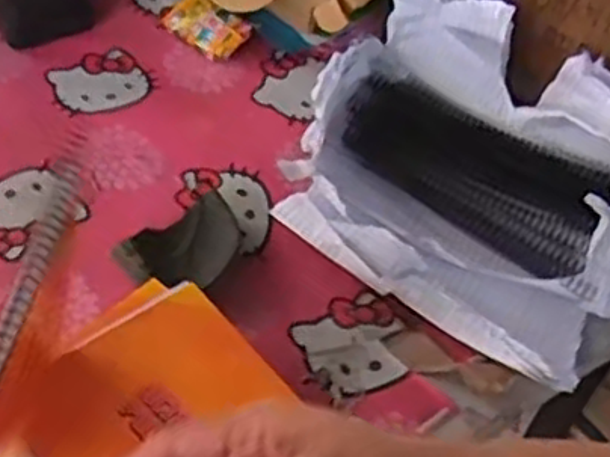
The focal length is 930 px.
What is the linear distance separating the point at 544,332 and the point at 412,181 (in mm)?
156

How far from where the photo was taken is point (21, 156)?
69.9cm

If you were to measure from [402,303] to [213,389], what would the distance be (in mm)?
158

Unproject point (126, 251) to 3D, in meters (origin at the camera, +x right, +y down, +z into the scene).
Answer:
(-0.122, 0.015, 0.629)

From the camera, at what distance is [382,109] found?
0.766 metres

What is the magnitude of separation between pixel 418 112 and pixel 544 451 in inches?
16.94

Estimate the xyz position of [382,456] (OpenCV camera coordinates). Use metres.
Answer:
(0.028, 0.084, 0.345)

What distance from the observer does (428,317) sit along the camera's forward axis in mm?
637

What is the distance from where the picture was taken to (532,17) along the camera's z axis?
764mm

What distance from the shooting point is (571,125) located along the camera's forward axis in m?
0.722

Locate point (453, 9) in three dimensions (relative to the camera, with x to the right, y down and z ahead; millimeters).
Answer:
(114, -169, 727)

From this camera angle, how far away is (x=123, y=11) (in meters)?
0.831

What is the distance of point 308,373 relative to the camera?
0.614 metres

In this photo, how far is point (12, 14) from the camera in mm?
760

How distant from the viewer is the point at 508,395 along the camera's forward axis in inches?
24.22

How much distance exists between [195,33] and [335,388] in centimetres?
35.5
